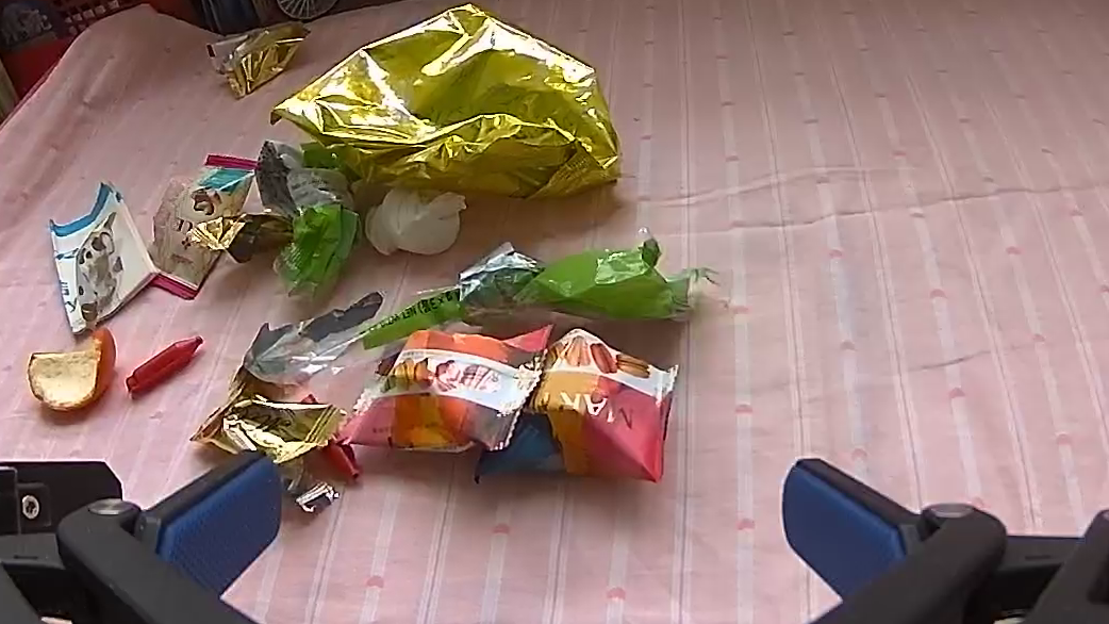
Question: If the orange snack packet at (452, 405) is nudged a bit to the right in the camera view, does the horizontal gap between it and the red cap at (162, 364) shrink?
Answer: no

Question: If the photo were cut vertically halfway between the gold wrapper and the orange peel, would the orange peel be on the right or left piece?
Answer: left

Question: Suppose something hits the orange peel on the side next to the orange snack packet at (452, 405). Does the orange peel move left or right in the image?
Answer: left

